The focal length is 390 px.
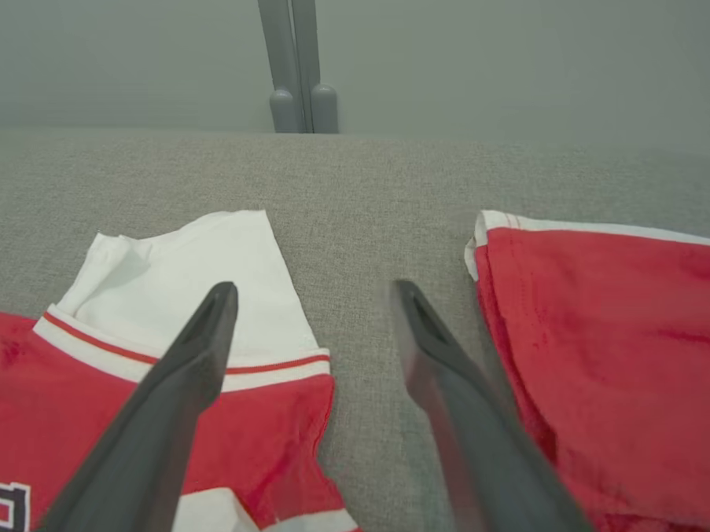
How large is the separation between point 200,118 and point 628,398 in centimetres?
61.9

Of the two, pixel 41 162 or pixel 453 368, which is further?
pixel 41 162

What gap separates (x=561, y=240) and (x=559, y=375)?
3.20 inches

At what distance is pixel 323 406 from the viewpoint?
18.0cm

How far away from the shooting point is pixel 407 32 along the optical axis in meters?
0.49

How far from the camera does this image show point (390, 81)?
0.55 meters

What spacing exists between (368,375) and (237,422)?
6.7cm

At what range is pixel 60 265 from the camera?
0.719ft

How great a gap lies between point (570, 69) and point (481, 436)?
0.58 metres

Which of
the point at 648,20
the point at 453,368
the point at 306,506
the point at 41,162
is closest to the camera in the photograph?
the point at 453,368

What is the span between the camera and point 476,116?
0.58 meters

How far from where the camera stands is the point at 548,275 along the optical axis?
198mm

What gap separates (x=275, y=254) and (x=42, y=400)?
14.2 centimetres

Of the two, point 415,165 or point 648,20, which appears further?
point 648,20

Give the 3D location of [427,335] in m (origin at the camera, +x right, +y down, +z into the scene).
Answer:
(0.015, 0.015, 0.088)

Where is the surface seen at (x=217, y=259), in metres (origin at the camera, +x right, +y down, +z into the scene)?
(-0.083, -0.004, 0.225)

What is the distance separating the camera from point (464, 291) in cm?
22.6

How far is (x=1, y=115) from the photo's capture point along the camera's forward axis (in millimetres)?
570

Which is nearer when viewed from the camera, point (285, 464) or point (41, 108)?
point (285, 464)

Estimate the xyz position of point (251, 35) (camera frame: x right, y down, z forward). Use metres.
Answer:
(-0.136, -0.306, 0.492)

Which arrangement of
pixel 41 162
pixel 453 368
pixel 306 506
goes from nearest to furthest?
1. pixel 453 368
2. pixel 306 506
3. pixel 41 162

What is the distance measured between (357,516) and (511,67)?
0.55 metres

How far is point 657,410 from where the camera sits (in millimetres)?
150
